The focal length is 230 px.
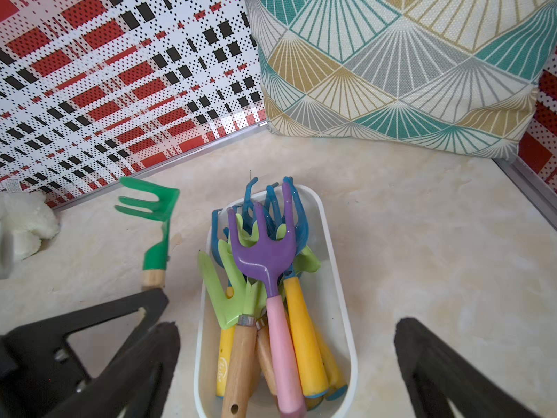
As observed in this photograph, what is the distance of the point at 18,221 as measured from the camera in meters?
0.524

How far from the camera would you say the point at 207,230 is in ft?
1.393

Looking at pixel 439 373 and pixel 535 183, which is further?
pixel 535 183

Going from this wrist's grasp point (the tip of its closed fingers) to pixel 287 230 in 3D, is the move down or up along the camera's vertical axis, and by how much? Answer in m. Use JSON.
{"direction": "up", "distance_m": 0.026}

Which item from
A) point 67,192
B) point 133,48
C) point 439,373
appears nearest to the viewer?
point 439,373

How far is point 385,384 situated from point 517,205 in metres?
0.256

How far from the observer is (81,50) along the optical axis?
1.386 feet

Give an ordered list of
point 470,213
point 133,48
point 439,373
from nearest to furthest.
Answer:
point 439,373, point 470,213, point 133,48

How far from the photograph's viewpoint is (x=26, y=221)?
0.536m

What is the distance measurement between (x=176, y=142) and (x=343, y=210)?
1.518ft

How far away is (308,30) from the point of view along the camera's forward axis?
0.857 ft

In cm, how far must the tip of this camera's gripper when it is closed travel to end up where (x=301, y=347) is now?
15.7

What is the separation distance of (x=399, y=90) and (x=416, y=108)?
0.033 m

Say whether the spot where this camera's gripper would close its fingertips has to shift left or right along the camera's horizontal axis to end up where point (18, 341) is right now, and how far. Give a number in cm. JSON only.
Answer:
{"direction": "left", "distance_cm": 14.0}

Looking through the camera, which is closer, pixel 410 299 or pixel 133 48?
pixel 410 299

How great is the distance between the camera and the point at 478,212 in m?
0.291

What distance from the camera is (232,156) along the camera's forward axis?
50.9 cm

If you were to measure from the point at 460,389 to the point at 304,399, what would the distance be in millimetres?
206

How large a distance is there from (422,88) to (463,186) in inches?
5.80

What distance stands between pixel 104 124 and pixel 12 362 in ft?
1.807

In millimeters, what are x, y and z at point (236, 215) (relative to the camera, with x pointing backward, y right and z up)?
(-303, -53, -8)

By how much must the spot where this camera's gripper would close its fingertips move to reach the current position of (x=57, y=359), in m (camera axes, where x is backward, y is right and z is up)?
(-0.041, -0.128, -0.030)

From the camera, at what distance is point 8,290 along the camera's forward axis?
519mm

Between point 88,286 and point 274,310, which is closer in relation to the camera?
point 274,310

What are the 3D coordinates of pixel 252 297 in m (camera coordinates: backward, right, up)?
(-0.265, -0.029, -0.093)

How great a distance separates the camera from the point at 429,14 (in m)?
0.203

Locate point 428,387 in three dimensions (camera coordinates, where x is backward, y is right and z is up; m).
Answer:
(-0.080, 0.052, -0.058)
